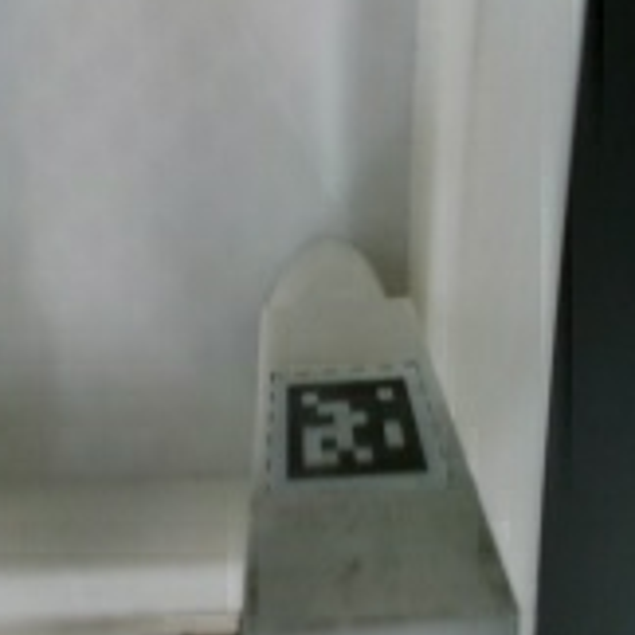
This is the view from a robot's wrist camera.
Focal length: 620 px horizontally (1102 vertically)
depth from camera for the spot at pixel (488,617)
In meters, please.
0.068
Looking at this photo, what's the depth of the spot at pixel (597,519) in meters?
0.173
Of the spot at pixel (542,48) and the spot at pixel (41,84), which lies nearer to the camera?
spot at pixel (542,48)
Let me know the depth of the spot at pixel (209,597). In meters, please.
0.141
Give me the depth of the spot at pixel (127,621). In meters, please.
0.142
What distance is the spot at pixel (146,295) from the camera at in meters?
0.156
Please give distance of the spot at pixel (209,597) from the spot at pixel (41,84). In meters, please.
0.078
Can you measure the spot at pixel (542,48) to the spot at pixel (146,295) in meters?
0.097
